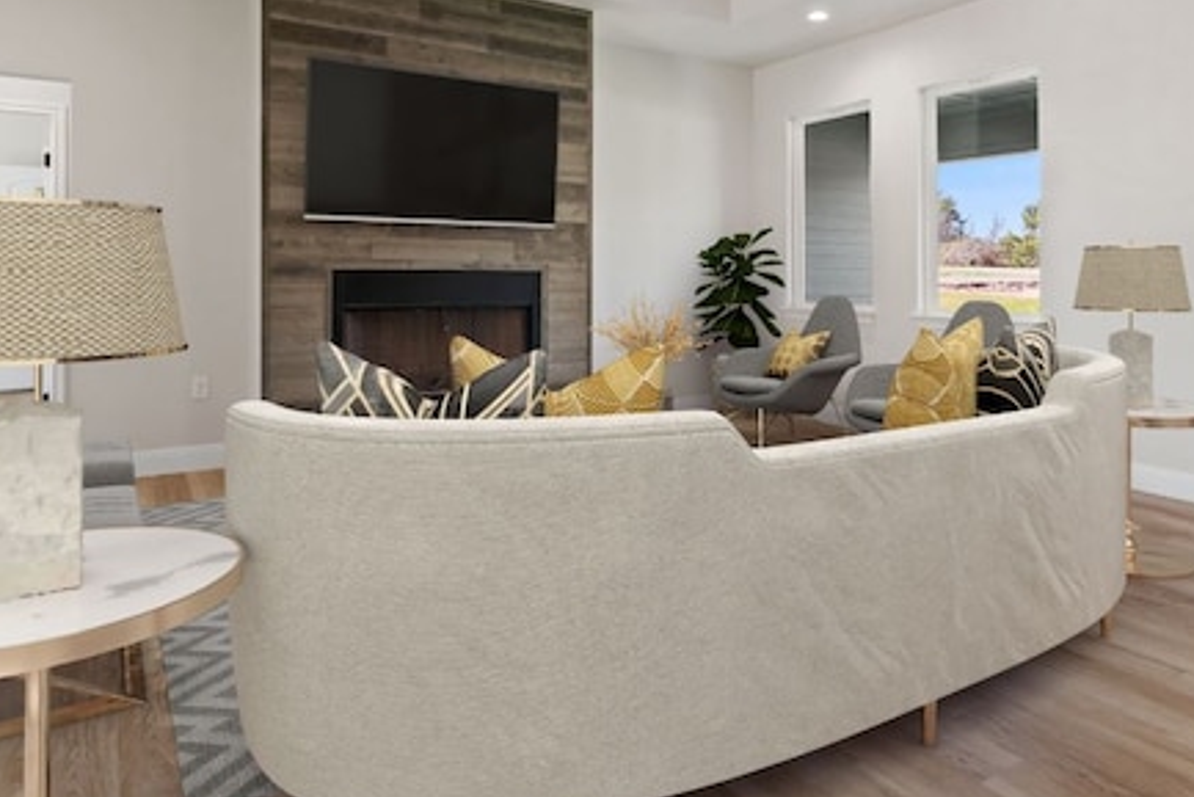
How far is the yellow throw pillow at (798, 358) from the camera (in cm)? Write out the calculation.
Opposite edges: (766, 372), (830, 333)
True size ≈ 43.7 cm
Apparent size = √((830 − 766)² + (372 − 333)²) = 75 px
Focal length ≈ 900 px
Depth = focal length × true size / apparent size = 900 × 43.7 / 75 = 524.4 cm
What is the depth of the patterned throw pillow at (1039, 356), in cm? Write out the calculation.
Opposite edges: (1030, 324), (1044, 386)
True size ≈ 19.0 cm
Apparent size = √((1044 − 1030)² + (386 − 324)²) = 64 px
Depth = focal length × true size / apparent size = 900 × 19.0 / 64 = 267.2 cm
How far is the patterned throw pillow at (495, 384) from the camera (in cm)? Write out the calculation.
Opposite edges: (443, 407), (546, 378)
True size ≈ 22.4 cm
Apparent size = √((546 − 443)² + (407 − 378)²) = 107 px
Depth = focal length × true size / apparent size = 900 × 22.4 / 107 = 188.4 cm
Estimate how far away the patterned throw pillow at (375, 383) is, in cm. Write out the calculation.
Opposite edges: (317, 358), (434, 413)
True size ≈ 26.2 cm
Apparent size = √((434 − 317)² + (413 − 358)²) = 129 px
Depth = focal length × true size / apparent size = 900 × 26.2 / 129 = 182.8 cm
